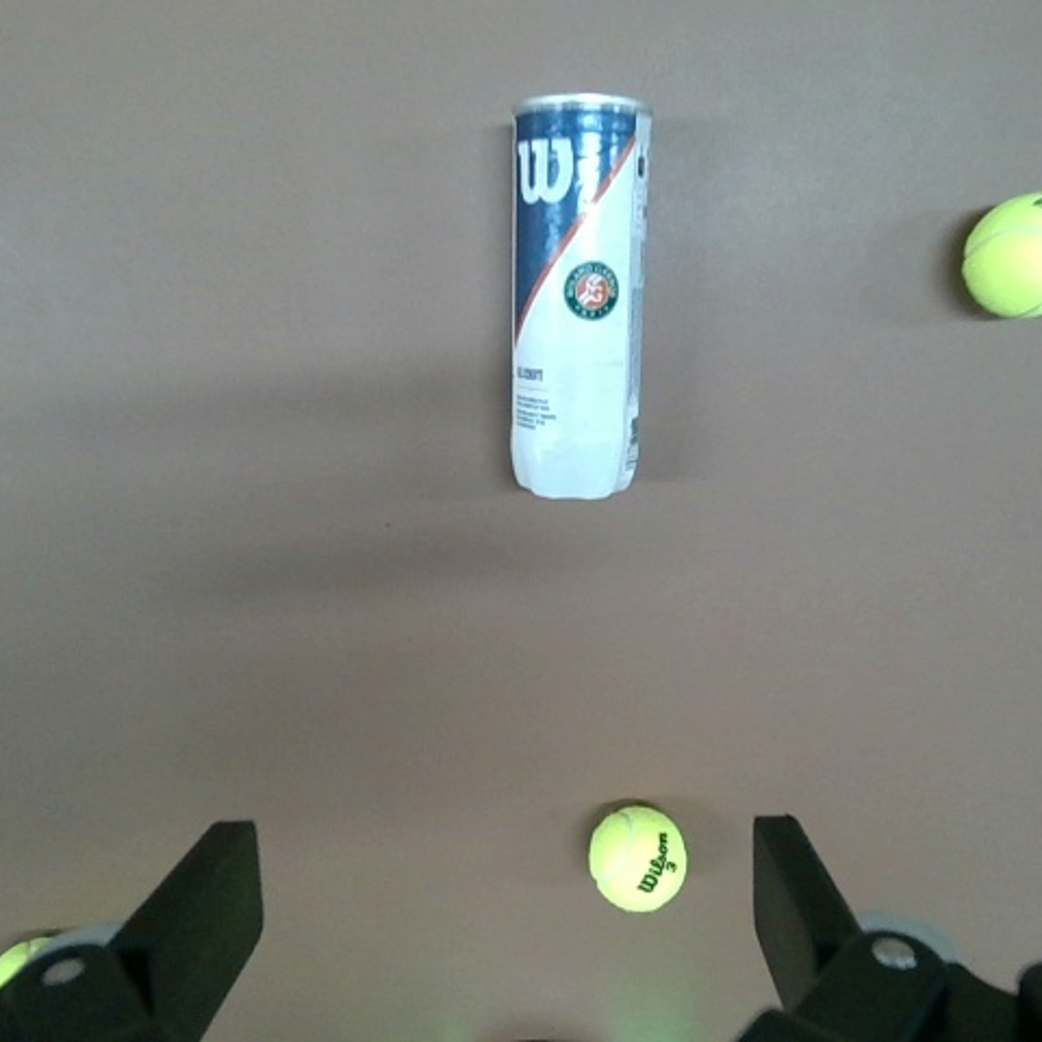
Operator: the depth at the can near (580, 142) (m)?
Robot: About 0.419 m.
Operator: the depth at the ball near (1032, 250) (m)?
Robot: About 0.451 m.
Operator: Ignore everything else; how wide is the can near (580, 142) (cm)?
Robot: About 6.8 cm.
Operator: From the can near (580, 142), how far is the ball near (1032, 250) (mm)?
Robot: About 251 mm.
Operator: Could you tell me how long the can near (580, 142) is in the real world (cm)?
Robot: About 20.9 cm.
